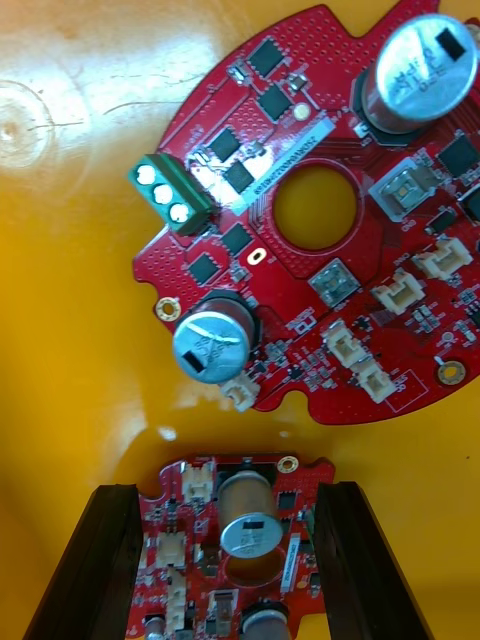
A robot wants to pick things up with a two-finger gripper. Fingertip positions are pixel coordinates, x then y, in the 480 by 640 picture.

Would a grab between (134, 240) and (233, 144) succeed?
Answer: Yes

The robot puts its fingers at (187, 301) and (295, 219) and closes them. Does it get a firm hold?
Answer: No

